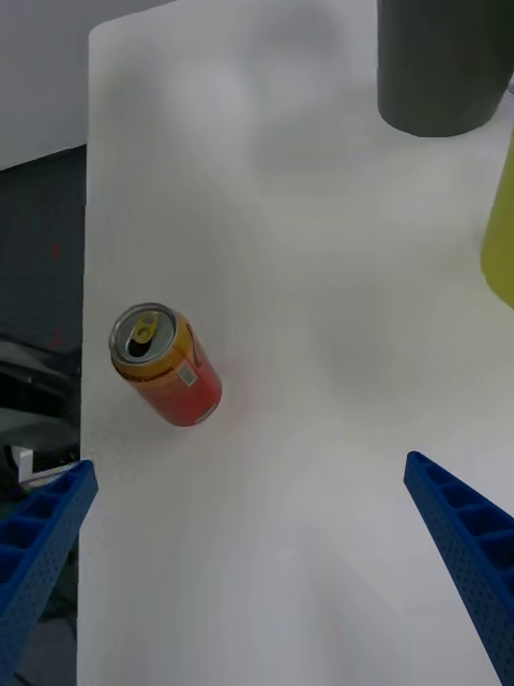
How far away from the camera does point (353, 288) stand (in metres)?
0.460

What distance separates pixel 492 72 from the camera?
18.86 inches

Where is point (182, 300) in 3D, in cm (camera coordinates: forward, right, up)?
(48.4, -8.0, 5.2)

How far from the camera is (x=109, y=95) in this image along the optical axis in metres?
0.752

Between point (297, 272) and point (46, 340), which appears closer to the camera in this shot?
point (297, 272)

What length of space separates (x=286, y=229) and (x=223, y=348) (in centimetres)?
17.8

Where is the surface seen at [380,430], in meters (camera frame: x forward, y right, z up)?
(0.379, 0.115, -0.076)

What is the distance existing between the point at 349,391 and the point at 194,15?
88.5 centimetres

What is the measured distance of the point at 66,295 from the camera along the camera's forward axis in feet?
5.514

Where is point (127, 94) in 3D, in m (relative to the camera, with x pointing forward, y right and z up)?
(0.743, -0.223, 0.448)

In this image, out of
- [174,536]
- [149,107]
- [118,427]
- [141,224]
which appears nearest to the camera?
[174,536]

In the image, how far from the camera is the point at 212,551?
0.348 m

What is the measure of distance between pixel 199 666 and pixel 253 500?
0.125 m

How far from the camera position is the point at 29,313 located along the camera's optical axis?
1677 millimetres

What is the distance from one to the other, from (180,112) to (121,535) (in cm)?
63.6

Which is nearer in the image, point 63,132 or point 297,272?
point 297,272

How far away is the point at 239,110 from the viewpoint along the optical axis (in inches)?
26.03

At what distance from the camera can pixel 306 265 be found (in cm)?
48.5

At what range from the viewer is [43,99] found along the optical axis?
1.914 meters

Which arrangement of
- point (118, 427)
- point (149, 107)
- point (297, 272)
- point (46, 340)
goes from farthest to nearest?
point (46, 340) → point (149, 107) → point (297, 272) → point (118, 427)

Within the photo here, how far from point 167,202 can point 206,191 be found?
55 millimetres

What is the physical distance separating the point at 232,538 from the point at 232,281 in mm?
272
